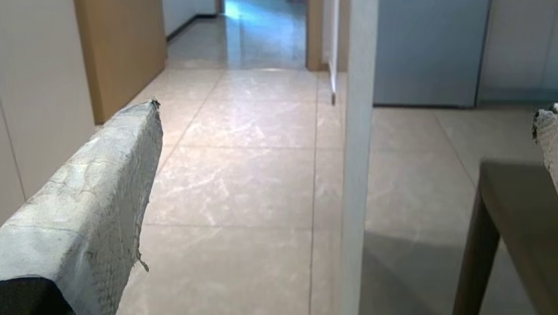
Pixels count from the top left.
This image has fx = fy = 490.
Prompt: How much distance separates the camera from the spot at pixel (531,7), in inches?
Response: about 90 in

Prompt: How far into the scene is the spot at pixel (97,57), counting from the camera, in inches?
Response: about 87 in

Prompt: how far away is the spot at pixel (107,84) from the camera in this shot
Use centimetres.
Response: about 233 cm

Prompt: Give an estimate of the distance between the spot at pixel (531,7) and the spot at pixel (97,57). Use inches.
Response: about 81 in

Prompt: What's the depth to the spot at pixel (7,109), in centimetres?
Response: about 149 cm

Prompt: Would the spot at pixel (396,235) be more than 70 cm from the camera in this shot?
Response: yes

